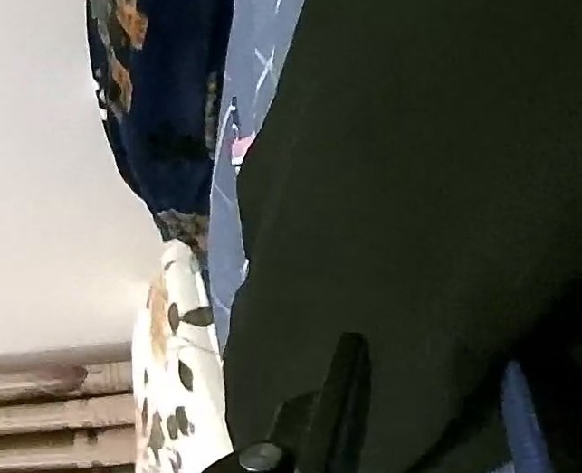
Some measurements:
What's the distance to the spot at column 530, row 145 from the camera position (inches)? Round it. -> 4 in.
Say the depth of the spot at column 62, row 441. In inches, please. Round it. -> 45 in.
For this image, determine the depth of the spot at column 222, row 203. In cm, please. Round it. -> 59 cm.
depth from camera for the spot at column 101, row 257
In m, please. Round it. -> 1.04 m.
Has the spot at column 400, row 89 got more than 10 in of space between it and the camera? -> No.
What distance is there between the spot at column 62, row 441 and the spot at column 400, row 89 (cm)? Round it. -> 125 cm.
